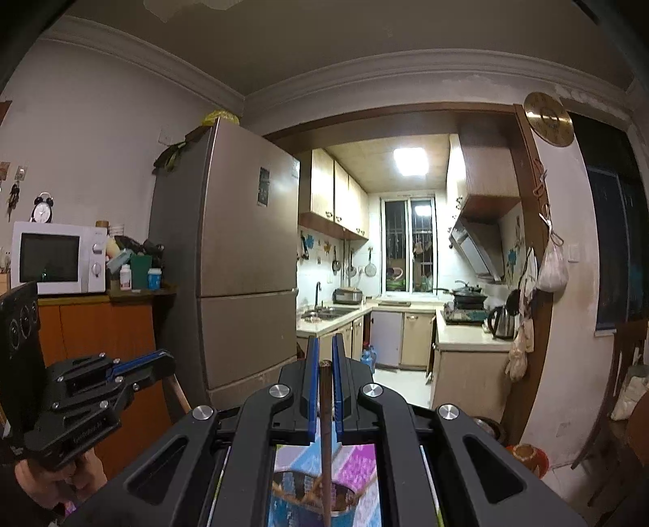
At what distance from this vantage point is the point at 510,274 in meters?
1.465

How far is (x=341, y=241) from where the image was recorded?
3.427 m

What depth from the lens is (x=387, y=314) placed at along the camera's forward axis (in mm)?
2889

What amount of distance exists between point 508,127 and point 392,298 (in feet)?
8.443

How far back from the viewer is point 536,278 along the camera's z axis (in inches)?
34.85

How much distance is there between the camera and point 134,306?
74.8 centimetres

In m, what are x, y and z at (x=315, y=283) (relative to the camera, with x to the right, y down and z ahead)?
(-0.081, 0.083, 2.798)

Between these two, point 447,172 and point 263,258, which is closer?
point 263,258

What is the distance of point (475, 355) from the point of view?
1207 mm

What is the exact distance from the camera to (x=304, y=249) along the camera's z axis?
2587mm

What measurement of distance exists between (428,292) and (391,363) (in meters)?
1.109

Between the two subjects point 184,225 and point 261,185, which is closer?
point 184,225

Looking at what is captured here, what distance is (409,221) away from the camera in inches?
129.39

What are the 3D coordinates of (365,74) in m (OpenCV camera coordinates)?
(0.262, -1.251, 1.160)

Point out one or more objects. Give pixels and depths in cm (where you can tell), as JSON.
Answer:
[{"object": "tall fridge", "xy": [243, 260], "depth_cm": 94.2}, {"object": "microwave", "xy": [56, 258]}]

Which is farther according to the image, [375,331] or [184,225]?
[375,331]

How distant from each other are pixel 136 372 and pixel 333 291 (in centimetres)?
310.9

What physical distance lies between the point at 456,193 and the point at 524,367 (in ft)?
4.579
